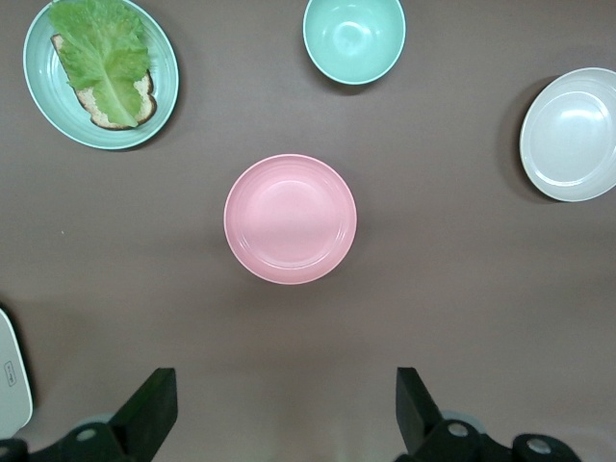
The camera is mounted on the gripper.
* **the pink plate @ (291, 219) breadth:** 7.8in
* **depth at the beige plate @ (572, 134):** 22.5in
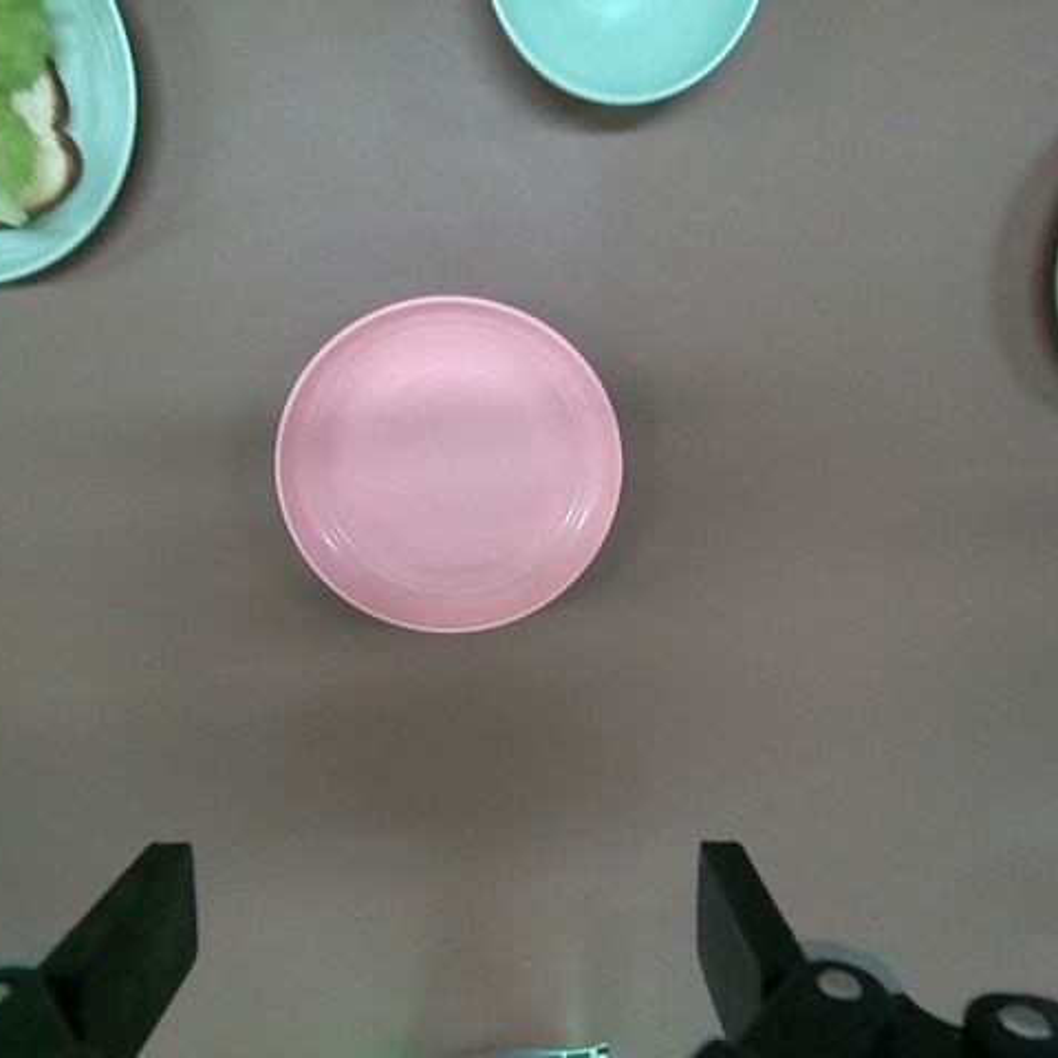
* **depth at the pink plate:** 20.0in
